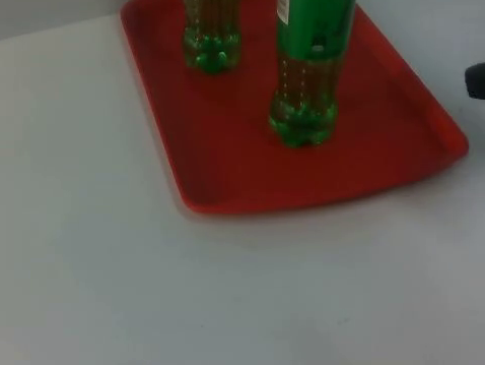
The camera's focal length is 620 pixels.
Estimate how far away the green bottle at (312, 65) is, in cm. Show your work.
Physical size ≈ 5.0 cm
Opposite edges: (278, 63), (340, 67)
Size in the image = √((340 − 278)² + (67 − 63)²) = 62 px
Distance from the camera = focal length × physical size / size in the image = 620 × 5.0 / 62 = 50.0 cm
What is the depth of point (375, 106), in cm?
60.1
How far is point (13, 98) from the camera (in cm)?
65.3
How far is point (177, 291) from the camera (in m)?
0.482
